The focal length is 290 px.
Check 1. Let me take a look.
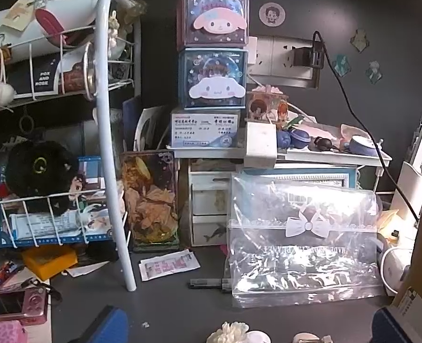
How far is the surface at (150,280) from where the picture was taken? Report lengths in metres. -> about 0.369 m
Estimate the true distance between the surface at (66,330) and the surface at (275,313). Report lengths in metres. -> about 0.261 m
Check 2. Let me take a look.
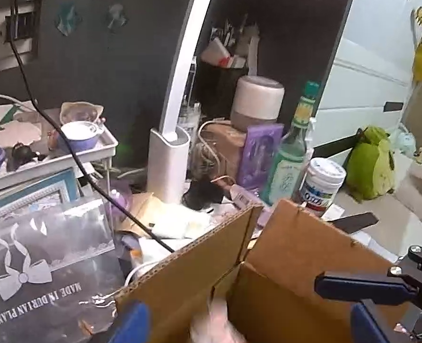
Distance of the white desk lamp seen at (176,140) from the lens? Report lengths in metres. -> about 0.430 m
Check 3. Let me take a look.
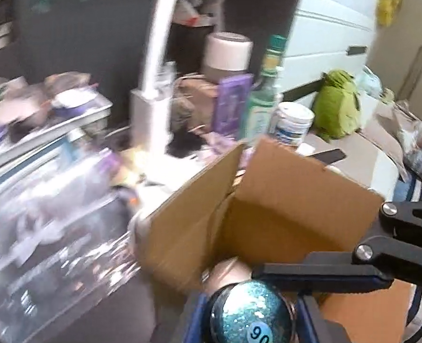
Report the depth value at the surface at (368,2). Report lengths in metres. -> about 1.427 m
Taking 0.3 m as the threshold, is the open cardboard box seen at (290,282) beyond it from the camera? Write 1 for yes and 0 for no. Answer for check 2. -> 0
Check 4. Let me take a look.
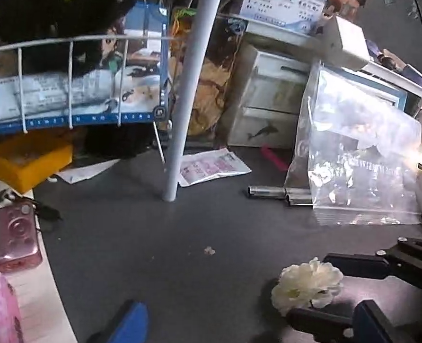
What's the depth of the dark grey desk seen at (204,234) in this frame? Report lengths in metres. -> about 0.239 m
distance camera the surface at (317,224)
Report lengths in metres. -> about 0.278 m
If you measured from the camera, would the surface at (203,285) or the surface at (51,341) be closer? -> the surface at (51,341)
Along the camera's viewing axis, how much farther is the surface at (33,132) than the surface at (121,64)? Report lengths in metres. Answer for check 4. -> about 0.049 m
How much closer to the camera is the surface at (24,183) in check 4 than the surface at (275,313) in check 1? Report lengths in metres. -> 0.093 m
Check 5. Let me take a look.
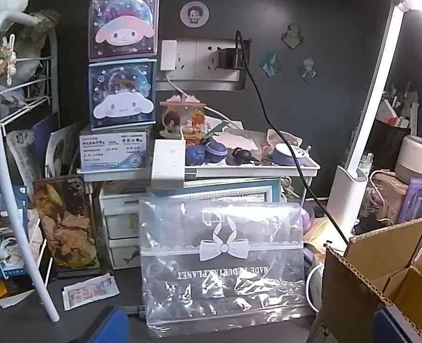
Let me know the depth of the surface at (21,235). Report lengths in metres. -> about 0.257 m
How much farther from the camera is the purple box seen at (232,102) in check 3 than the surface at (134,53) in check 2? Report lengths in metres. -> 0.101 m
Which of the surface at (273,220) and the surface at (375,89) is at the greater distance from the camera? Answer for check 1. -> the surface at (375,89)
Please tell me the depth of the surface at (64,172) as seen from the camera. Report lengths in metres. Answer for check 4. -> about 0.261 m
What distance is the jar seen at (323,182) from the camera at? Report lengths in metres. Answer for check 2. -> about 0.496 m
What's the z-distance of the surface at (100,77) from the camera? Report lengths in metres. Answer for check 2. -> about 0.449 m
